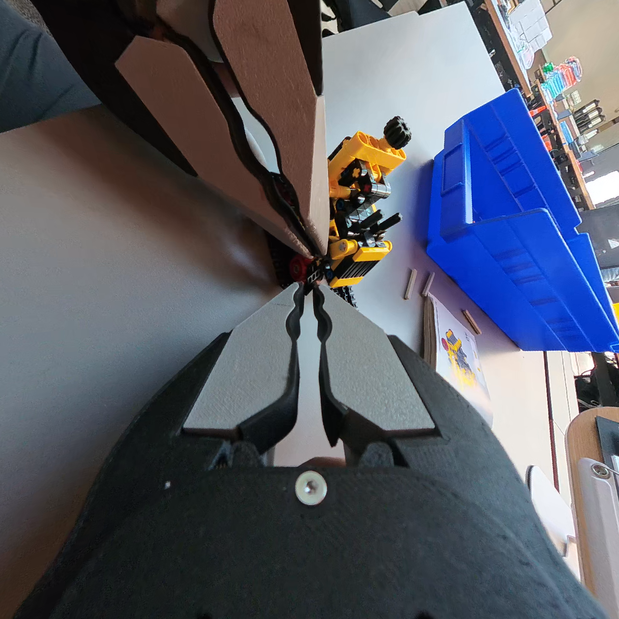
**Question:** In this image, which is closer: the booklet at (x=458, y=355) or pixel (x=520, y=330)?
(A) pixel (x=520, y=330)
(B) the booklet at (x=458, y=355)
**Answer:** B

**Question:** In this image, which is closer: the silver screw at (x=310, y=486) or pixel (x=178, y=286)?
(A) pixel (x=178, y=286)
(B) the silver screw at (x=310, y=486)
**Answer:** B

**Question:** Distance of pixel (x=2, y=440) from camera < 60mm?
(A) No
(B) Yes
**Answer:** A

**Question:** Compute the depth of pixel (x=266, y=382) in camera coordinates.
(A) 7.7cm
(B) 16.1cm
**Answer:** A

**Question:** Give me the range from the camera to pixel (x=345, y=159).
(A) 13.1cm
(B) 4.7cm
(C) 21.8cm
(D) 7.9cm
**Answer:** A

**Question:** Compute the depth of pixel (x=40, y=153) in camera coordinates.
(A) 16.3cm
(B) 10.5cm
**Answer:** B

